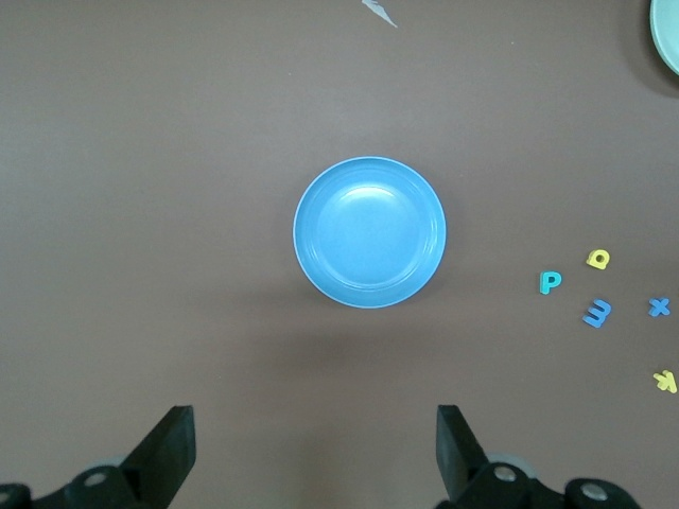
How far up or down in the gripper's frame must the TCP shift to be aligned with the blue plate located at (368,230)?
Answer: 7 centimetres up
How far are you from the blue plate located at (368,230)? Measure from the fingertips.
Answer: 40 centimetres
